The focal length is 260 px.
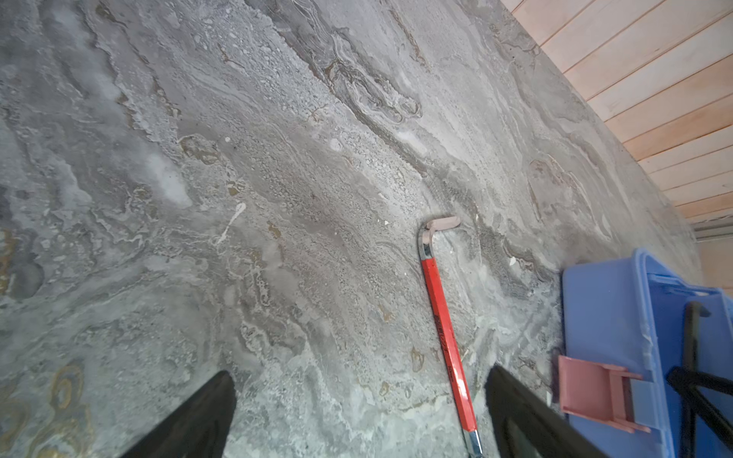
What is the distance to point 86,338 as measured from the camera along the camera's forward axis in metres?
0.121

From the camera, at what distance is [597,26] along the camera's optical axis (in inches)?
16.18

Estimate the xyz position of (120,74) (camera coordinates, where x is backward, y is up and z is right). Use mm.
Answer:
(-149, 88, -139)

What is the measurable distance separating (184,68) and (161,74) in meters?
0.014

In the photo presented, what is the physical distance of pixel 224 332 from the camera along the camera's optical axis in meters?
0.146

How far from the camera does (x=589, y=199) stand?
393 millimetres

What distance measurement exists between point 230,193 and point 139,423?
119mm

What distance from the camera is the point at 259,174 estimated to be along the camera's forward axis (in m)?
0.174

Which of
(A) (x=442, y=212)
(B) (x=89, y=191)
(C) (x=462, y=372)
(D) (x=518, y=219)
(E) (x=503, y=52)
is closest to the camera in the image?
(B) (x=89, y=191)

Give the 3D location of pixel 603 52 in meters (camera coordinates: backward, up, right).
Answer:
(-0.435, 0.289, 0.411)

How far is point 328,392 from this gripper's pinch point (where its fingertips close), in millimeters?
85

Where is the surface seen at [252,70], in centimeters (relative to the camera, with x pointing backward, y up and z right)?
(-18.7, 11.2, -7.8)

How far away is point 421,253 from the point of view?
8.73 inches

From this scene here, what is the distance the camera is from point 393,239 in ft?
0.696

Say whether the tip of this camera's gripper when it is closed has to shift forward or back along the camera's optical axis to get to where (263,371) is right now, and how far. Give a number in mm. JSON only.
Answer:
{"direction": "forward", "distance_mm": 57}

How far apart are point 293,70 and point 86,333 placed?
0.651ft

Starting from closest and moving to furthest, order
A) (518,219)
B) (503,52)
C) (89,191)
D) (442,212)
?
(89,191) < (442,212) < (518,219) < (503,52)

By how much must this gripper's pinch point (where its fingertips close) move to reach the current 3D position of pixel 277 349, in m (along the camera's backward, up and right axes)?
(-0.063, -0.013, -0.049)

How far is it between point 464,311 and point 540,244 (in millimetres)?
153

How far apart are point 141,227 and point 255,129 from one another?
0.089 meters

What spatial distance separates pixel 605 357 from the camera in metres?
0.242

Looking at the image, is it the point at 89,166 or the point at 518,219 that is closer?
the point at 89,166

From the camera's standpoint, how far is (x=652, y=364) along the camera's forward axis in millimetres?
214

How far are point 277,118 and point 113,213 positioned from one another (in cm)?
11.1

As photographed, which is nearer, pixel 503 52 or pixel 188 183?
pixel 188 183

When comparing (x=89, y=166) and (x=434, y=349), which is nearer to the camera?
(x=89, y=166)

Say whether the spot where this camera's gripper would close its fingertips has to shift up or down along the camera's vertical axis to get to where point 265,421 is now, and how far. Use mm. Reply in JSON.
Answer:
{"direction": "down", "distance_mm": 48}
